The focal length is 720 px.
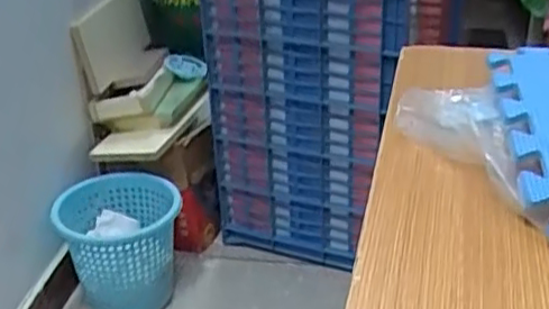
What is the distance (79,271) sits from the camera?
5.248ft

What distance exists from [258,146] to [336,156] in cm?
20.7

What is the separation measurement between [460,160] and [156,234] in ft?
3.841

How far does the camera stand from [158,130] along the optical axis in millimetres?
1772

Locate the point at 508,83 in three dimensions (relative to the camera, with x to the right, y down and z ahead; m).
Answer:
(0.214, -0.065, 0.647)

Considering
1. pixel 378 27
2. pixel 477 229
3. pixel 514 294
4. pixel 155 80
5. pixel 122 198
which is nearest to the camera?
pixel 514 294

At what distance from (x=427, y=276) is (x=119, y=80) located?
5.547ft

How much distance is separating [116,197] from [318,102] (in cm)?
54.1

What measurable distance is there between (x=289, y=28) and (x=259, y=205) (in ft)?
1.491

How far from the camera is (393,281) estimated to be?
1.449 ft

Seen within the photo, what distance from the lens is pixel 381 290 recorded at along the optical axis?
437mm

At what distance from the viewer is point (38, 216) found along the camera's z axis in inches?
64.11

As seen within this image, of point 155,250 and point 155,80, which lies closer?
point 155,250

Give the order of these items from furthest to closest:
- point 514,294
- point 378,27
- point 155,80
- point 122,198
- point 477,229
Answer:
point 155,80, point 122,198, point 378,27, point 477,229, point 514,294

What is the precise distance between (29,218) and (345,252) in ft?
2.462

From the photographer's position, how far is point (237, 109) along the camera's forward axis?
5.845ft

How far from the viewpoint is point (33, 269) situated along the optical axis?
159.6 centimetres

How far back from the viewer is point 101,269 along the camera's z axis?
1.564 metres

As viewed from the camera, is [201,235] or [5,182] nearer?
[5,182]

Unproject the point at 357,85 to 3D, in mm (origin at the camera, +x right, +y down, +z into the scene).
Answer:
(192, -158, 1648)

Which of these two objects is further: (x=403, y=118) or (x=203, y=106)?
(x=203, y=106)

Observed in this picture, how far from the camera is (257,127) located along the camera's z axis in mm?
1763

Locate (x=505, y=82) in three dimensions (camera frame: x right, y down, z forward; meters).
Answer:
(0.214, -0.067, 0.656)
